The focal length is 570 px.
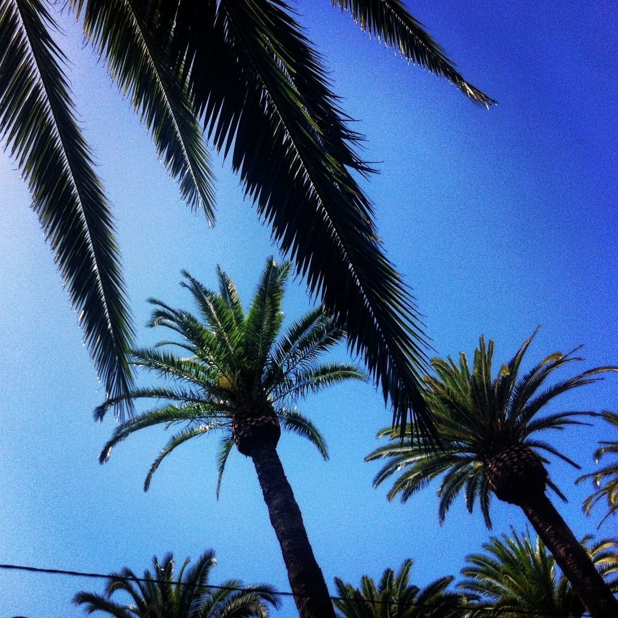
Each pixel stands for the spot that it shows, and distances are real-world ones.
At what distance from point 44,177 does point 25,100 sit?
2.08ft

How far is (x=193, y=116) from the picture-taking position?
18.1 ft

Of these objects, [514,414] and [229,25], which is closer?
[229,25]

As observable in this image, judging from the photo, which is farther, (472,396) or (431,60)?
(472,396)

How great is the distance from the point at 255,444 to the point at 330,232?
9.89 m

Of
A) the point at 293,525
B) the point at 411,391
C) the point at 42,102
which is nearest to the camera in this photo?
the point at 411,391

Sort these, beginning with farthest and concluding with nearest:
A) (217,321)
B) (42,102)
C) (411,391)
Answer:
(217,321) > (42,102) > (411,391)

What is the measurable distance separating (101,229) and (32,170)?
76 cm

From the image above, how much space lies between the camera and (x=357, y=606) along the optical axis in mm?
15938

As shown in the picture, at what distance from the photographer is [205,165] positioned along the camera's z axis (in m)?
6.33

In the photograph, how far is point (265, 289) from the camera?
14393mm

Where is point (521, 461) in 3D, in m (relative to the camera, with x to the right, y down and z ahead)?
(5.61, 4.02, 15.20)

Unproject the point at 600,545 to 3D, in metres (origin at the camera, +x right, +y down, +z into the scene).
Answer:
(9.65, 7.83, 19.13)

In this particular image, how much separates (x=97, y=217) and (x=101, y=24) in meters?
1.62

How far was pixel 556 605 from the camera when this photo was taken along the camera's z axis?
16407mm

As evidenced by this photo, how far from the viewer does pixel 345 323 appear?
11.7ft

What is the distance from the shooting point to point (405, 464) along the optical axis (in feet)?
56.5

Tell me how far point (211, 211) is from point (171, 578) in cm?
1270

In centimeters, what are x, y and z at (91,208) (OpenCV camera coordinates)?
(-198, -92, 522)

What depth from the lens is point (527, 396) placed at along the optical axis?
16.3 metres

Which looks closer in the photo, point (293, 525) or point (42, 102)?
point (42, 102)

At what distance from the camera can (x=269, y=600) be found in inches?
574

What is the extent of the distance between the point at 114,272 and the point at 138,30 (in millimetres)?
2142
